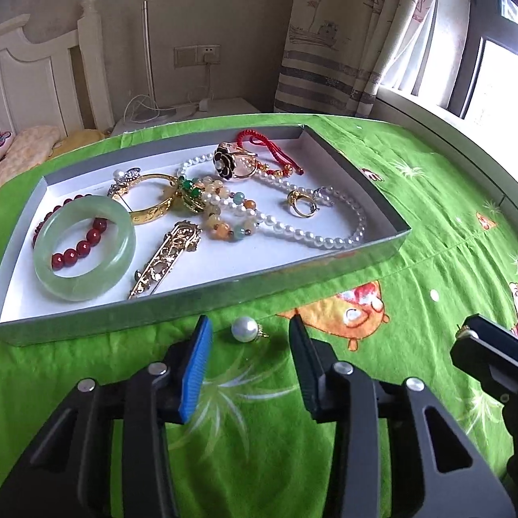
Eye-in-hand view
Does the loose pearl earring at pixel (246, 329) stretch wider than 0.98 inches? Reply YES or NO.
NO
What's the depth to the grey tray at pixel (188, 303) in inches? Round it.
Approx. 5 inches
